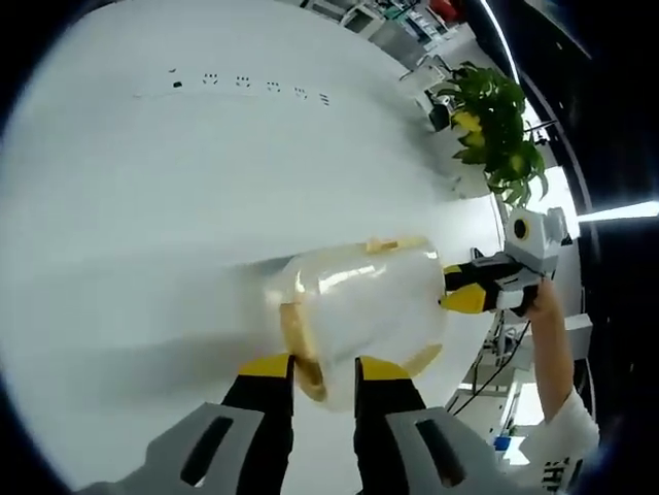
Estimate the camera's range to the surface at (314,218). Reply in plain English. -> Its depth is about 8.5 in.
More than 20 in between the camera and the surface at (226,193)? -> no
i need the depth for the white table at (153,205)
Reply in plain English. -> About 5.0 in from the camera.
